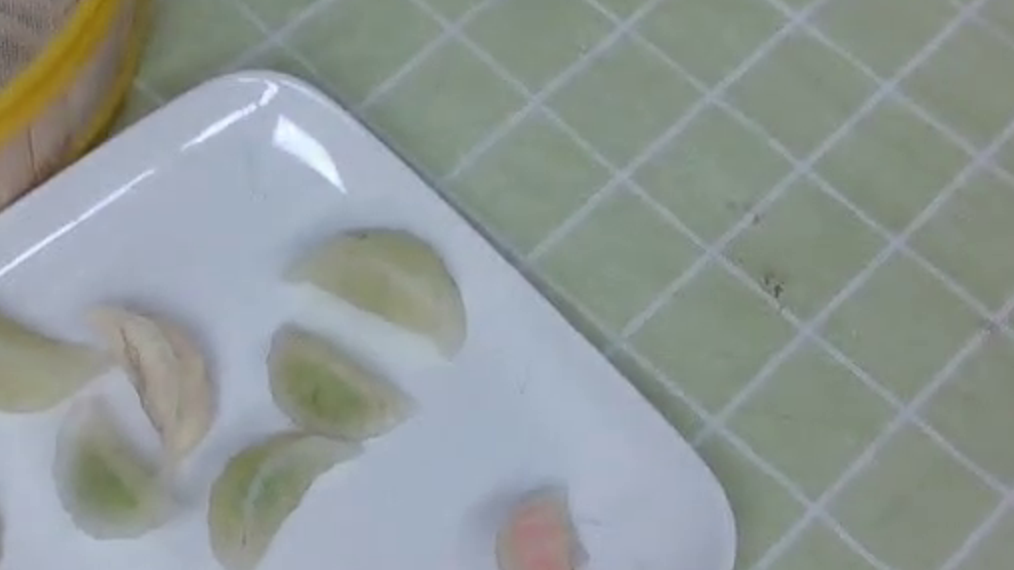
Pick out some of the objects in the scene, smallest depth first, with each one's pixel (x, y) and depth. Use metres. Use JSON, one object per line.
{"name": "green dumpling", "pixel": [105, 479], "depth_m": 0.524}
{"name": "green dumpling", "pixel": [315, 381], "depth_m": 0.545}
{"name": "green dumpling", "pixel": [395, 277], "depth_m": 0.562}

